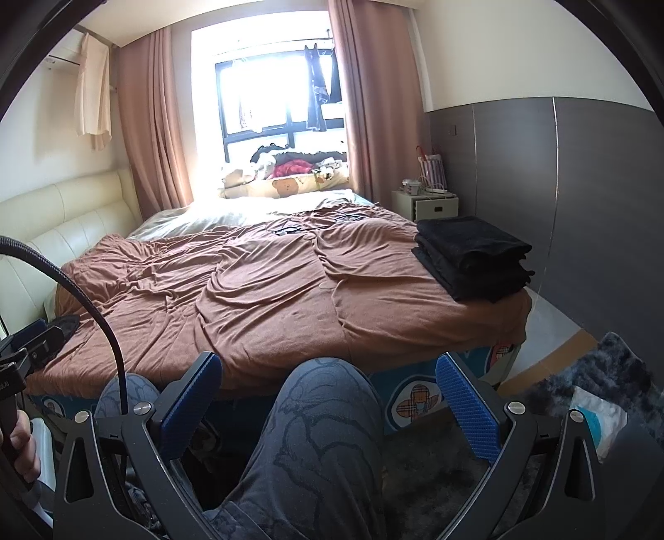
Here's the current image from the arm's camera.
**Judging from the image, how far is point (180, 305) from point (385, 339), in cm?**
40.3 centimeters

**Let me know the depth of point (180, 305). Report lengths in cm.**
47.4 centimeters

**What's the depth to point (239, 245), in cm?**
69.9 centimeters

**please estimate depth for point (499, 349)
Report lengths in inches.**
16.1 inches

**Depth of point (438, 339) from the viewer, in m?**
0.359 meters

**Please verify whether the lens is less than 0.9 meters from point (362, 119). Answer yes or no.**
No

